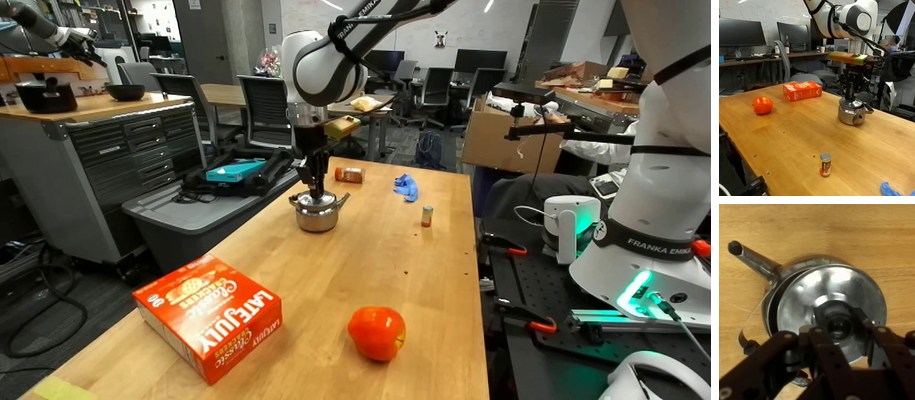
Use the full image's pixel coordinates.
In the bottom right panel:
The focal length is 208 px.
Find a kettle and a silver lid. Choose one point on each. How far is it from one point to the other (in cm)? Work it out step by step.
Kettle: pixel (757, 263), depth ≈ 18.3 cm
Silver lid: pixel (803, 295), depth ≈ 17.2 cm
Offset across the image ≈ 4.9 cm
Depth offset = 18.3 − 17.2 = 1.1 cm
Straight-line distance = √(offset across the image² + depth offset²) = √(4.9² + 1.1²) = 5.0 cm
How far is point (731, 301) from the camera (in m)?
0.255
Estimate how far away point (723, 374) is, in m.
0.281
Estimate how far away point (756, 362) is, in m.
0.096
